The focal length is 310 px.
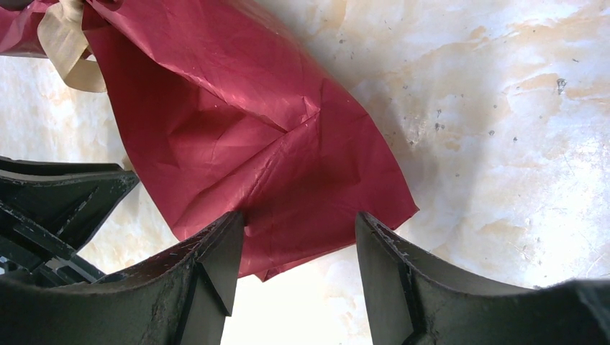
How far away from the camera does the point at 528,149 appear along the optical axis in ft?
0.467

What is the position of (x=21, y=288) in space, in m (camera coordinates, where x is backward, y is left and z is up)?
(-0.037, 0.034, -0.014)

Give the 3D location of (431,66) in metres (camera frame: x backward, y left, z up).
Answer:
(-0.158, -0.064, 0.055)

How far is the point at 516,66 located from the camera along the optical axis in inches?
5.53

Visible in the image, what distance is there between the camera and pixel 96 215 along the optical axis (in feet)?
0.867

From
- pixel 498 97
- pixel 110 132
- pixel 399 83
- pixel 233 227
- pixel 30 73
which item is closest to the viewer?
pixel 233 227

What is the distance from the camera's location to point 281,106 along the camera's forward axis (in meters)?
0.137

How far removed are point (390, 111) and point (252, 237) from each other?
10.1 cm

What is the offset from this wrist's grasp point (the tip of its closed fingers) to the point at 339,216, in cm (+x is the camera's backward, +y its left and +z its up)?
(-0.6, -2.1, -0.1)

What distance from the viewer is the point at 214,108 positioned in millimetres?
185

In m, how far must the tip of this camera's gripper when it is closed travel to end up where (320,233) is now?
0.017

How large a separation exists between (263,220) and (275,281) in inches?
3.84

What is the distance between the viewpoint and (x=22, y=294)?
37 mm

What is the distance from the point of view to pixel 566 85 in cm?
13.2

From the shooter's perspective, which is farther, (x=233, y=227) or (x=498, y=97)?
(x=498, y=97)

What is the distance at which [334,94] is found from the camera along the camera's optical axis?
138mm

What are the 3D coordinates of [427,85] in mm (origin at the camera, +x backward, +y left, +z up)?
(-160, -63, 46)

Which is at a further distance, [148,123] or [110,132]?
[110,132]

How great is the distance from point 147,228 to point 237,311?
126mm

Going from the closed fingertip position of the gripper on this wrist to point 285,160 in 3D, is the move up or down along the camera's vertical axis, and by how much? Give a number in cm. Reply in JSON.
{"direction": "up", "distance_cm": 2.7}

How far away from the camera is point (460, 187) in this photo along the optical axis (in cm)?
15.9

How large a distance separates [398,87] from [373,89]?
0.014 metres

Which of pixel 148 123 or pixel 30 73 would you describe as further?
pixel 30 73

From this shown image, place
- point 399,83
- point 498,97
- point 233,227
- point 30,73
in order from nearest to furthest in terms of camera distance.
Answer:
point 233,227 → point 498,97 → point 399,83 → point 30,73

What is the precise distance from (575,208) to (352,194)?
3.87 inches

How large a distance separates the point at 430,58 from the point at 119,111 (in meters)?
0.171

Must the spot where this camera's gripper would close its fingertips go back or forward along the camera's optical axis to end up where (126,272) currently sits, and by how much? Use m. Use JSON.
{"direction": "back", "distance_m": 0.072}
